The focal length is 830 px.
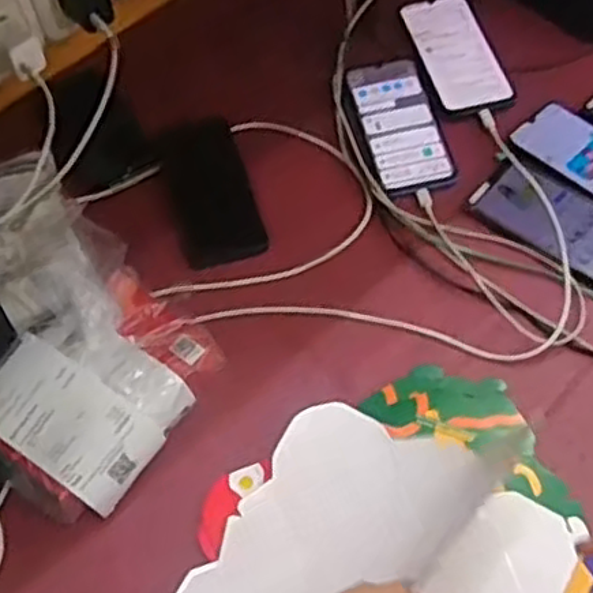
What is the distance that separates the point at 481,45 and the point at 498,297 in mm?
324

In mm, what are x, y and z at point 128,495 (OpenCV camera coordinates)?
(-137, 164, 662)

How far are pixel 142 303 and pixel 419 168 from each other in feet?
1.026

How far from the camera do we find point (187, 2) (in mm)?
898

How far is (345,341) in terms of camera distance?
73.4 centimetres

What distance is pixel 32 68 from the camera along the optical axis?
2.599 feet

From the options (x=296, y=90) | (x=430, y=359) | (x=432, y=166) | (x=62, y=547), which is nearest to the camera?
(x=62, y=547)

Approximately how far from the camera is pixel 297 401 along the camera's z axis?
709mm

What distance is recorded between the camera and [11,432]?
2.038ft

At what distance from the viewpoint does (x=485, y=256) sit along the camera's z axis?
2.532 ft

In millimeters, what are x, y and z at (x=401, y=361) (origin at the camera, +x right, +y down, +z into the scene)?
(92, 60, 728)

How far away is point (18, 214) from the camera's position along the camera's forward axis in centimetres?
73.6

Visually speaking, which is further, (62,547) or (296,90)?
(296,90)

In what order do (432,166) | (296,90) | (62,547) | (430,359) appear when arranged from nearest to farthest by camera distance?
(62,547) < (430,359) < (432,166) < (296,90)

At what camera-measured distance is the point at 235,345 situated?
0.718 m

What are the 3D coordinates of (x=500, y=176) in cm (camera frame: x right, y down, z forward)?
(19.6, -10.9, 83.2)

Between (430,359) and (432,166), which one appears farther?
(432,166)

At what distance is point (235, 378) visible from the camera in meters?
0.709

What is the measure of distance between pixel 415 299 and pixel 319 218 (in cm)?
12.6

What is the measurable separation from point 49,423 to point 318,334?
24.1 cm

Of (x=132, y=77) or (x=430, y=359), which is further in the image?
(x=132, y=77)

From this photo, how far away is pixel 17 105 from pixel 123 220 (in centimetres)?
23.9

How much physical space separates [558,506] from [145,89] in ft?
1.929
